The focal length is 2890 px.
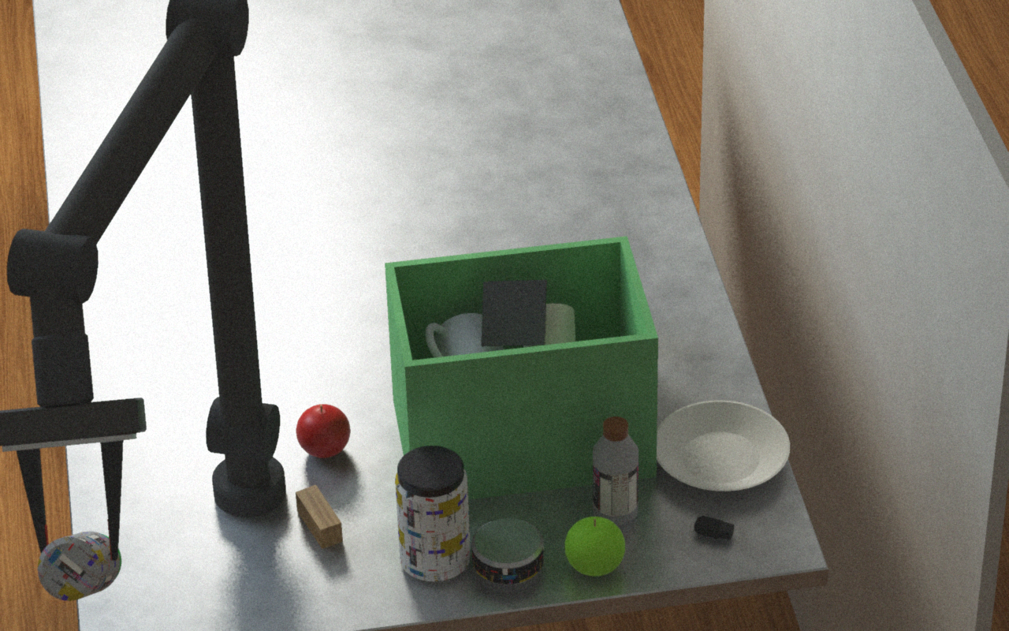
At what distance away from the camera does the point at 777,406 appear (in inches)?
176.88

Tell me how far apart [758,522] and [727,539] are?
0.163ft

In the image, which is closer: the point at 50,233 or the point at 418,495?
the point at 50,233

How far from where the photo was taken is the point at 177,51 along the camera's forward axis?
3.060m

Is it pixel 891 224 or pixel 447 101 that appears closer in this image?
pixel 891 224

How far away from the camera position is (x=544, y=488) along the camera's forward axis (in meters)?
3.516

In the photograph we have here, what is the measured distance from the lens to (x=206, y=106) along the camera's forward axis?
3.155 meters

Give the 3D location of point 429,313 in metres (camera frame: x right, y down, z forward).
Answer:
(-0.093, -0.002, 3.564)

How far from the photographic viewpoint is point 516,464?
3.484 m

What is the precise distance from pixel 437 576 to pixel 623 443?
0.270 m

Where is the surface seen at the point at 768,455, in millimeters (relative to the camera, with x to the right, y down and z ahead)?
(324, 172, 3544)

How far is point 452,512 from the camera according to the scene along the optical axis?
333.2 cm

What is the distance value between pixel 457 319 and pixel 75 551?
0.798m

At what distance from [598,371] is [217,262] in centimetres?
47.4

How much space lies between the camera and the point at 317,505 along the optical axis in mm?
3460

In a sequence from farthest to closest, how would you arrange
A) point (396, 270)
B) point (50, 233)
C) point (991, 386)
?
1. point (396, 270)
2. point (991, 386)
3. point (50, 233)

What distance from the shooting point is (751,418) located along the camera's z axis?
141.23 inches
